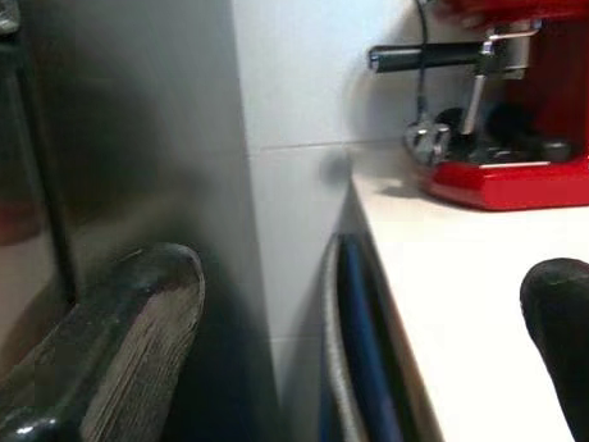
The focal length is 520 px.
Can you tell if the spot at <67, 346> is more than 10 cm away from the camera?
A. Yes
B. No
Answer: B.
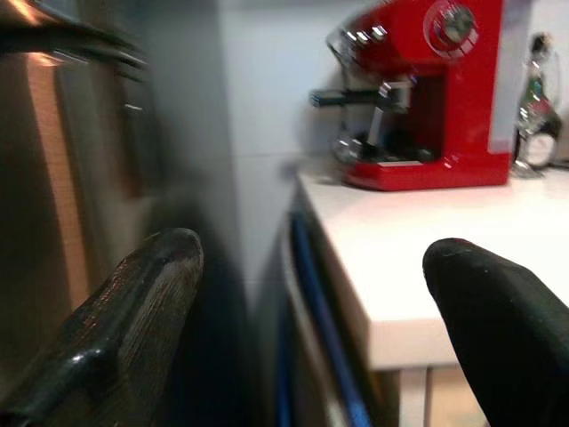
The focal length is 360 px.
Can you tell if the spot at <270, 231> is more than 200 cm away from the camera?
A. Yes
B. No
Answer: B.
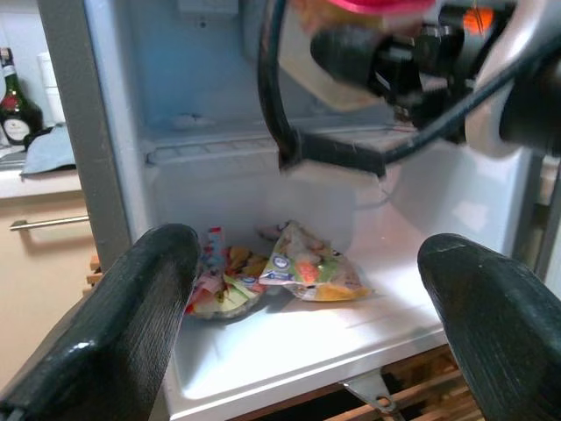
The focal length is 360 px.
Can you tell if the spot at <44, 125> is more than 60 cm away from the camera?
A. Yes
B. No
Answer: A.
